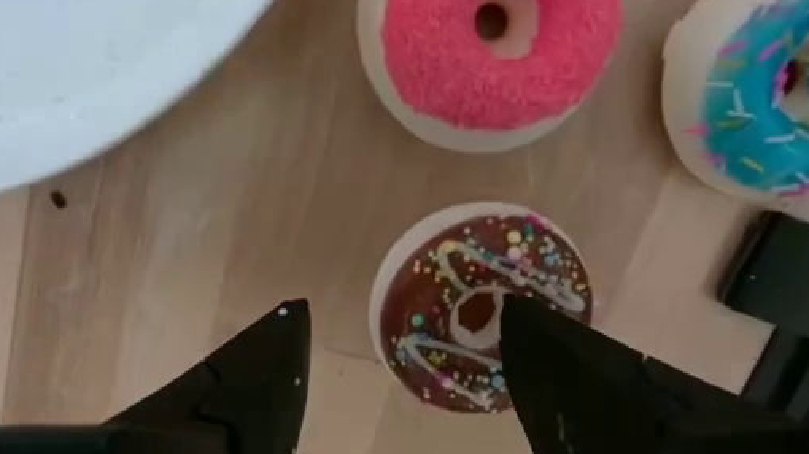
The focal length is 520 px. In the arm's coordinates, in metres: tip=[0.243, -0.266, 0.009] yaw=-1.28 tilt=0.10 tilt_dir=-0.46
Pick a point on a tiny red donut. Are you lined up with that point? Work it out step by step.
Tiny red donut: pixel (493, 24)
Where the gripper would land: (401, 309)
Error right in the picture ≈ 0.018 m
Error up in the picture ≈ 0.057 m
Picture right, in the arm's axes = (cos(yaw), sin(yaw)) = (cos(-1.28), sin(-1.28)) = (0.287, -0.958)
Picture up, in the arm's axes = (-sin(yaw), cos(yaw)) = (0.958, 0.287)
Move = error right · picture right + error up · picture up = 0.018 · (0.287, -0.958) + 0.057 · (0.958, 0.287) = (0.060, -0.001) m
Target = tip + move = (0.243, -0.266) + (0.060, -0.001) = (0.303, -0.267) m
Distance to move = √(0.060² + (-0.001)²) = 0.060 m
Lined up (within 0.02 m)? 0.060 ≥ 0.02, so no
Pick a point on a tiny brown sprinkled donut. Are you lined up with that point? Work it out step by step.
Tiny brown sprinkled donut: pixel (480, 307)
Where the gripper would land: (401, 309)
Error right in the picture ≈ 0.016 m
Error up in the picture ≈ 0.001 m
Picture right, in the arm's axes = (cos(yaw), sin(yaw)) = (cos(-1.28), sin(-1.28)) = (0.287, -0.958)
Picture up, in the arm's axes = (-sin(yaw), cos(yaw)) = (0.958, 0.287)
Move = error right · picture right + error up · picture up = 0.016 · (0.287, -0.958) + 0.001 · (0.958, 0.287) = (0.006, -0.015) m
Target = tip + move = (0.243, -0.266) + (0.006, -0.015) = (0.249, -0.281) m
Distance to move = √(0.006² + (-0.015)²) = 0.016 m
Lined up (within 0.02 m)? 0.016 < 0.02, so yes
